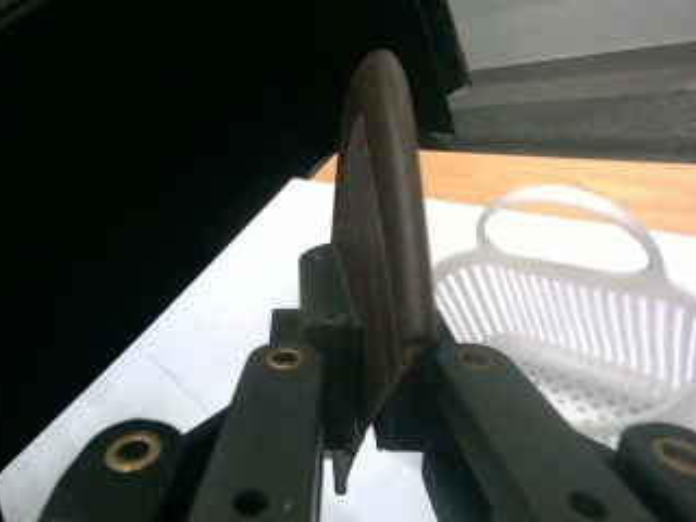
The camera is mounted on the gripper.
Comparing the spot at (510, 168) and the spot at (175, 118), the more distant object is the spot at (175, 118).
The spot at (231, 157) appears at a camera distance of one thousand two hundred ninety-one millimetres.
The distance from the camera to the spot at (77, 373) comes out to one thousand one hundred seventeen millimetres.
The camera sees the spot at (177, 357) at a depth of four hundred ninety-four millimetres.
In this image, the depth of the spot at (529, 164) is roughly five hundred two millimetres.
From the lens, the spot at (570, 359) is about three hundred eleven millimetres away.
